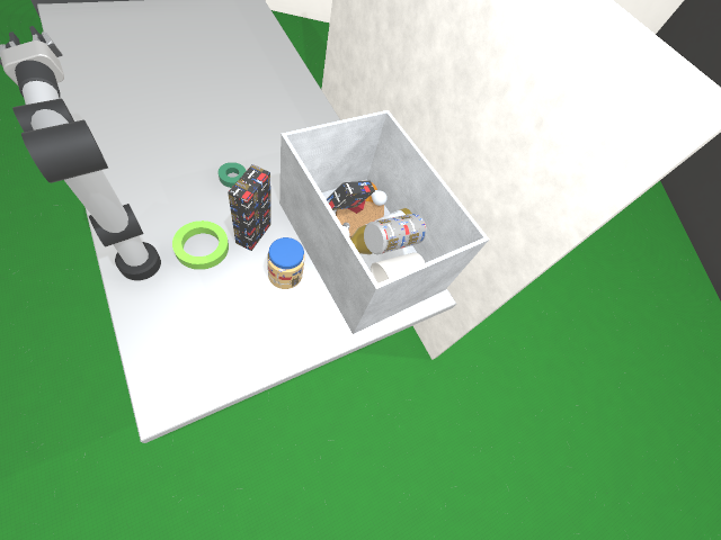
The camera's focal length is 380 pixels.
Roughly how far is the box seen at 350,195 from the surface at 230,11 in the actual scene? Tell me briefly. -> Around 991 millimeters, point to point.
Say the depth of the surface at 596,162. Tell me briefly. -> Roughly 810 millimeters from the viewpoint.
Checking: how far is the can seen at 394,233 from my camera right now? Answer in a sentence. -> The depth is 735 millimeters.
